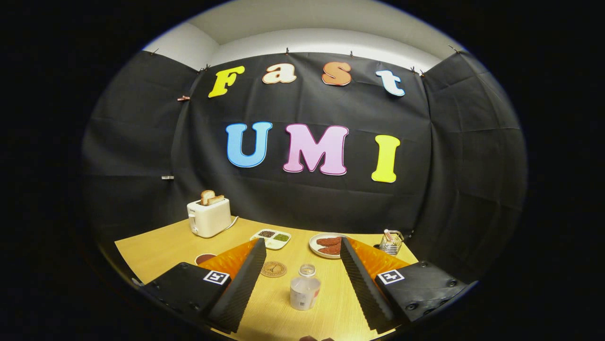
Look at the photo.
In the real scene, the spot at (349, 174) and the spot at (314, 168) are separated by 20 centimetres, point to point.
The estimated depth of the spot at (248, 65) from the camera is 84 centimetres.
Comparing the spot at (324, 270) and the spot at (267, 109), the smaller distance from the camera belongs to the spot at (324, 270).
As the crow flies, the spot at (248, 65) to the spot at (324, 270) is 150 centimetres.
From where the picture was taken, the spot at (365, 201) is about 81 centimetres away.
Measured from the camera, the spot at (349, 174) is 81 centimetres away.
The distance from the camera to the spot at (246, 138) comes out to 86 centimetres.
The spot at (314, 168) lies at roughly 83 centimetres from the camera.
